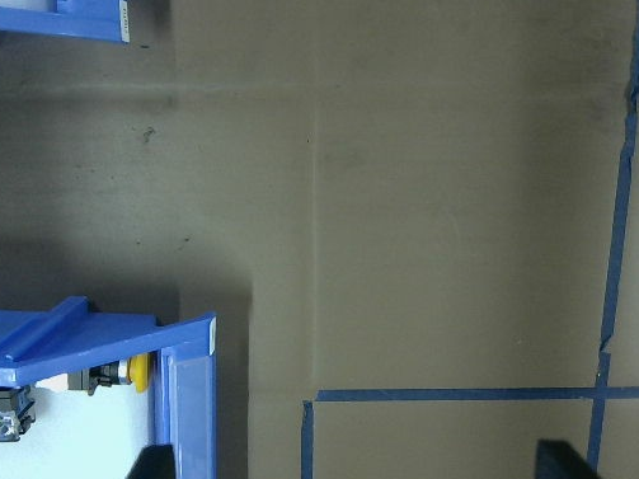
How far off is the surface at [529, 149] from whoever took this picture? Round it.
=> It's roughly 44 cm from the lens.
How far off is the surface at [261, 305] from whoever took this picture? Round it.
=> It's roughly 46 cm from the lens.
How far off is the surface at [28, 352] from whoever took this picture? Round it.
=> It's roughly 35 cm from the lens.
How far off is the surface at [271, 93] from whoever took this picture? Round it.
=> It's roughly 43 cm from the lens.
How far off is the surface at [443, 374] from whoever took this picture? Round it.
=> It's roughly 48 cm from the lens.
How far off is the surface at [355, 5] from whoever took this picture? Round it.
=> It's roughly 42 cm from the lens.
